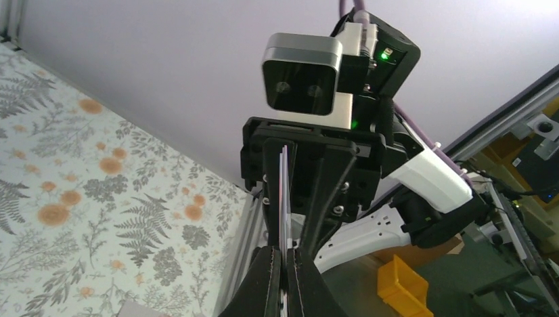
From the viewpoint of this photo, the spot at column 266, row 290 is 2.6 inches away.
Looking through the camera, the spot at column 122, row 28 is about 25.6 inches away.
Of the spot at column 423, row 164 and the spot at column 237, row 187, the more remote from the camera is the spot at column 237, row 187.
In this image, the depth of the spot at column 164, row 20 is roughly 24.9 inches.
Along the optical axis, the spot at column 240, row 189 is offset behind the spot at column 108, row 295 by 13.5 inches.
